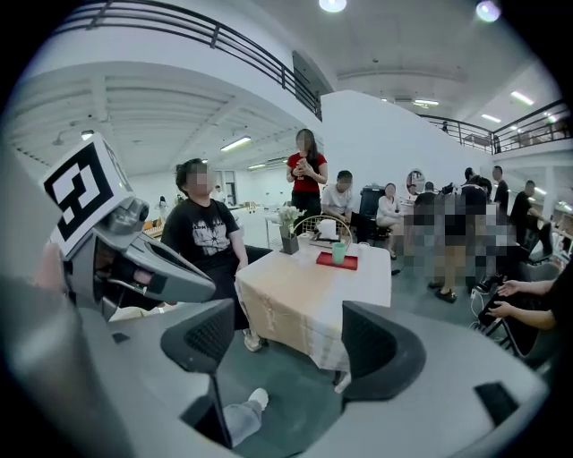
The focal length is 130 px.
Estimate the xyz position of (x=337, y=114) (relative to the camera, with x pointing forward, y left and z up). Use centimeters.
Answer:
(260.7, -126.8, 293.3)

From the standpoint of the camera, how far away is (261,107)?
1.841 meters

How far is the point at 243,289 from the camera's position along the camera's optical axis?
559 mm

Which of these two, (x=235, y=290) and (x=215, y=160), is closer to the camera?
(x=235, y=290)

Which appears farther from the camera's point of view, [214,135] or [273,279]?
[214,135]

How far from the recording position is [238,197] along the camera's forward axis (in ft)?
16.743

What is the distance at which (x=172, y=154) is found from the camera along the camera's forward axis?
3.051 meters

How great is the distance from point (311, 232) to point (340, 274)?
71.8 centimetres

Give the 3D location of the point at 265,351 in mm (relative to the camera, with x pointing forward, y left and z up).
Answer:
(740, 148, -827)

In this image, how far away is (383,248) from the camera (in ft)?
6.793

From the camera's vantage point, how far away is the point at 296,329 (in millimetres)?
406

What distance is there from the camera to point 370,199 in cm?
237.3

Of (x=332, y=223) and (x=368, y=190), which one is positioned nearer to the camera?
(x=332, y=223)

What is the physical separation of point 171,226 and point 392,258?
8.300 feet

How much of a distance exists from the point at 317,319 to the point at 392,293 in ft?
4.420

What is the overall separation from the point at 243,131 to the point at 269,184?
8.659ft

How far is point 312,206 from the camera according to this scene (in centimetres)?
140.2
